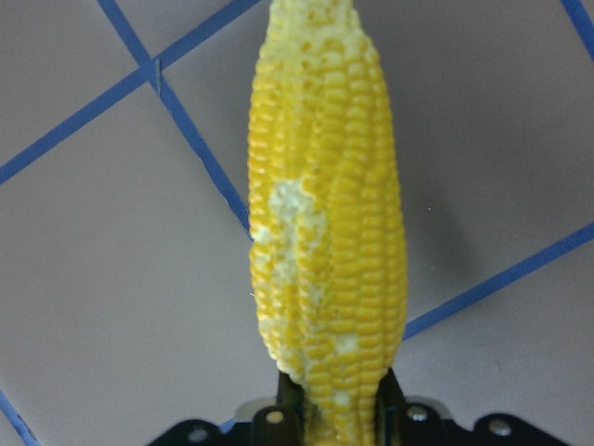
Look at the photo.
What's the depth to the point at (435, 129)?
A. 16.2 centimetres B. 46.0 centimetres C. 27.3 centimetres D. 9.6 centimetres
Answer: C
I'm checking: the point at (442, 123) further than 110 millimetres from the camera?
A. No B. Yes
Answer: B
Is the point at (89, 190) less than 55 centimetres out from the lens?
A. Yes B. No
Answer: A
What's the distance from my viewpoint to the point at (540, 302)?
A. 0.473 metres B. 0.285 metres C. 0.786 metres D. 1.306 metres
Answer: B
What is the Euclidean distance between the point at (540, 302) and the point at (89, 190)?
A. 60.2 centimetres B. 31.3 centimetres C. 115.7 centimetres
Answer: B
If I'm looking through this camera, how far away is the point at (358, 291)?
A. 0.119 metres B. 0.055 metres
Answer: A
